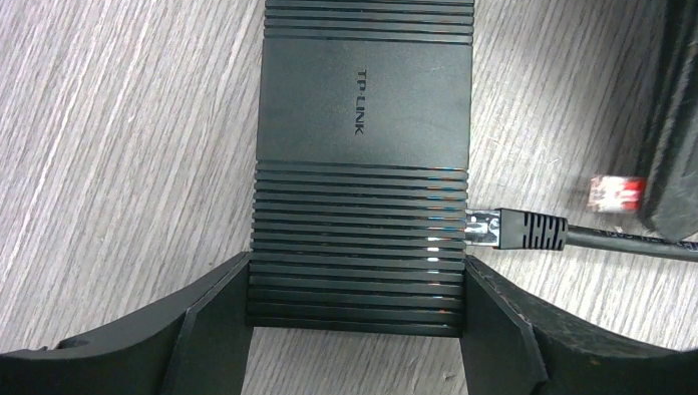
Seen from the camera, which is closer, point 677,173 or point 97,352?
point 97,352

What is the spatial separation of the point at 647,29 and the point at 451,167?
9.7cm

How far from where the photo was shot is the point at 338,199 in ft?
0.427

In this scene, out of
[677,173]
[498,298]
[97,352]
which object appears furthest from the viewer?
[677,173]

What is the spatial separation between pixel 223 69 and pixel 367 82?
0.062 meters

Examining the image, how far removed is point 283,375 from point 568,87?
0.479ft

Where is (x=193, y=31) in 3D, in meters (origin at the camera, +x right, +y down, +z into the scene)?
(-0.058, -0.062, 0.165)

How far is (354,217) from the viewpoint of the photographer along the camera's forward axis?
12.9 centimetres

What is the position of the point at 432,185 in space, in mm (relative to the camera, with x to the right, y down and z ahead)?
(25, -3, 129)

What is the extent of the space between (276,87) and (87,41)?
8.7 cm

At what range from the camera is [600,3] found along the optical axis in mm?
156

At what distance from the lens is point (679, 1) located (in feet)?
0.413

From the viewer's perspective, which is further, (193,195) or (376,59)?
(193,195)

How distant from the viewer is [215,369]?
0.103 metres

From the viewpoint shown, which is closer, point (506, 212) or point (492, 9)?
point (506, 212)

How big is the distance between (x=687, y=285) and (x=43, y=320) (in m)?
0.234

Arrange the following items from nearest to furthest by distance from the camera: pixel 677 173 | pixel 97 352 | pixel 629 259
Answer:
1. pixel 97 352
2. pixel 677 173
3. pixel 629 259

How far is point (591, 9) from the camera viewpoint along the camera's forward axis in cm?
15.6

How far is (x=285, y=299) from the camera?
129mm

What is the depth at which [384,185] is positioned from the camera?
5.09 inches

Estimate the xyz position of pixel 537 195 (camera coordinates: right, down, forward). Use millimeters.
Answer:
(67, 0, 153)

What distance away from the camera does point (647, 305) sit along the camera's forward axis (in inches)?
5.84

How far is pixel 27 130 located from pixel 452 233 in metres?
0.161
